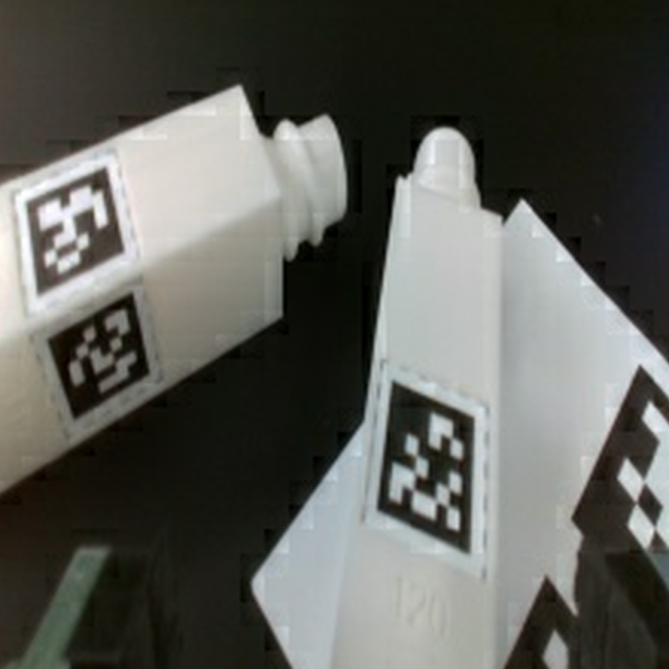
Operator: In the actual world, the spot at (567,630) is how far from the spot at (561,214)?
Robot: 9.6 cm or so.
Operator: In the actual world, the spot at (354,150) is how far from the spot at (530,50)?
Robot: 9.9 cm or so.
Operator: In the actual world, the spot at (129,384) is how far from the spot at (223,74)?
Robot: 9.5 cm or so.
Operator: Which one is less deep in the scene, the spot at (256,22) or the spot at (561,214)?
Robot: Pretty sure it's the spot at (561,214).
Operator: I need to know which of the spot at (354,150) and the spot at (129,384) is farther from the camera.
Robot: The spot at (354,150) lies farther out.
Operator: I need to know which of the spot at (567,630) and the spot at (530,50) is farther from the camera.
Robot: It's the spot at (530,50).
Operator: Give me the range from the camera to the spot at (223,74).
Robot: 20.0 cm or so.
